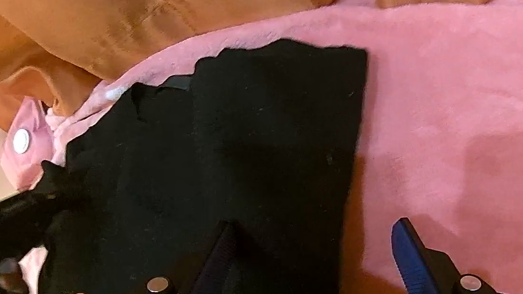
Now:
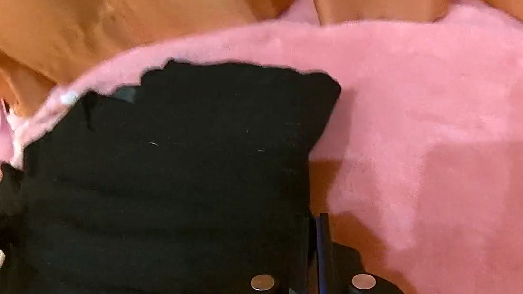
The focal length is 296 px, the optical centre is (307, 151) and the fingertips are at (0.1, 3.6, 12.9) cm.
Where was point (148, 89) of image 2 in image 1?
[203, 76]
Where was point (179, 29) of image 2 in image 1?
[235, 18]
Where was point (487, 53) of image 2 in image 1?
out of view
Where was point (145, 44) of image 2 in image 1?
[199, 34]
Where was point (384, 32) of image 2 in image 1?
[443, 14]
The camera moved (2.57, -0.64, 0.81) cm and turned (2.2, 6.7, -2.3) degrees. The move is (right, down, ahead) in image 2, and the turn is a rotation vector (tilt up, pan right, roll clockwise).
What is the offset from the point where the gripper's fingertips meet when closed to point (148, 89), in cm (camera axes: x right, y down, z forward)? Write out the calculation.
In image 1: (203, 76)
Lens distortion: too large to triangulate
Depth ≈ 22.5 cm
Right of the camera ≈ -13.8 cm
Down from the camera ≈ -5.4 cm
Offset = (right, down, depth) - fingertips = (-13.8, -5.4, 22.5) - (0.1, 3.6, 12.9) = (-13.9, -9.0, 9.6) cm
Would the fingertips close on that exact spot? no
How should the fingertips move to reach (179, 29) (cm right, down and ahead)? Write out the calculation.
In image 1: (235, 18)
Lens distortion: too large to triangulate
Depth ≈ 22.9 cm
Right of the camera ≈ -11.5 cm
Down from the camera ≈ -10.8 cm
Offset = (right, down, depth) - fingertips = (-11.5, -10.8, 22.9) - (0.1, 3.6, 12.9) = (-11.6, -14.4, 10.0) cm
Would the fingertips close on that exact spot? no
